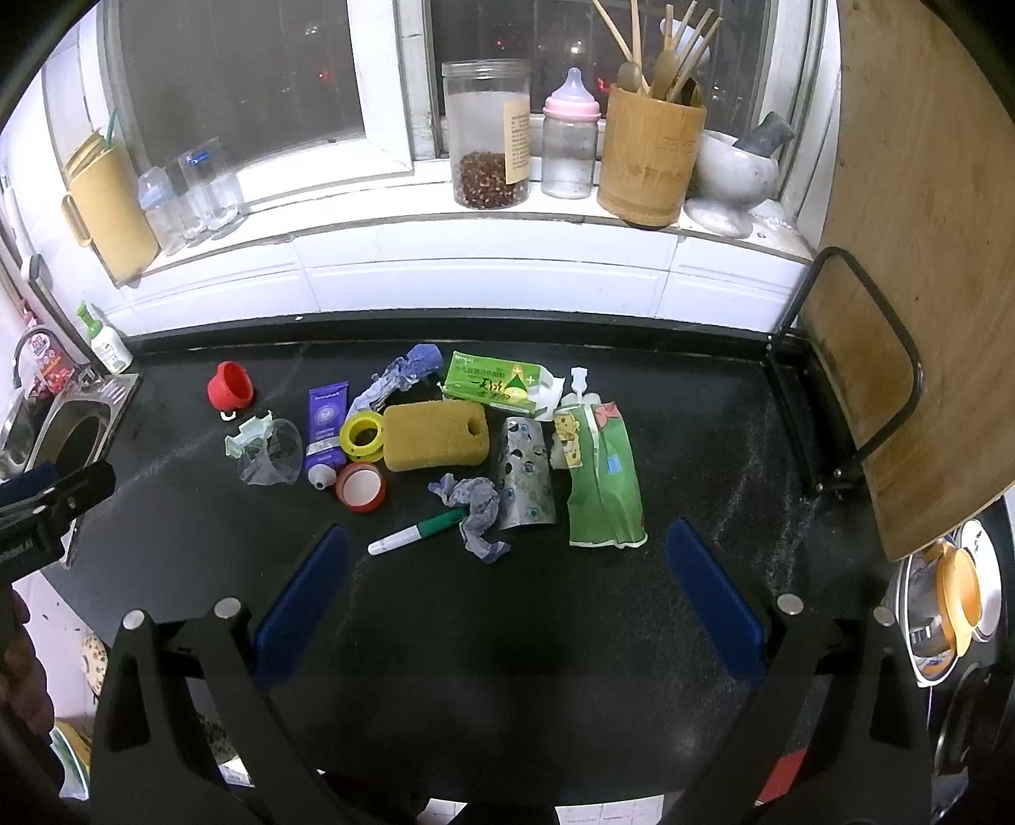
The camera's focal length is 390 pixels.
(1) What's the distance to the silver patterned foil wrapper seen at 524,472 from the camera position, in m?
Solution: 0.371 meters.
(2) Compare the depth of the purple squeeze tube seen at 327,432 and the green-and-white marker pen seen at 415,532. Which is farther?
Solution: The purple squeeze tube.
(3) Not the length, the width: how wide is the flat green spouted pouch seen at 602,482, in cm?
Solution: 5.6 centimeters.
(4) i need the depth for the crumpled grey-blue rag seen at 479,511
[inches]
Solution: 13.7 inches.
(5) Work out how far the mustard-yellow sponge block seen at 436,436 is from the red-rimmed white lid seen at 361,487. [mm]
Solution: 96 millimeters.
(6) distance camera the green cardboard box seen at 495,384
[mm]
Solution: 424 millimeters.
